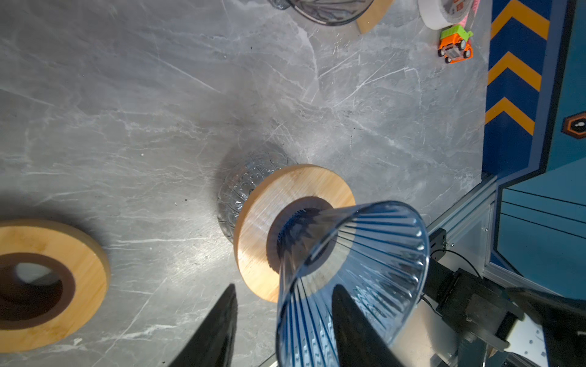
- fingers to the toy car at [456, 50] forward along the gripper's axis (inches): 11.3
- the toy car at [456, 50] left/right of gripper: right
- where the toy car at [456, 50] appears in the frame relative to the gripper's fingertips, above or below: above
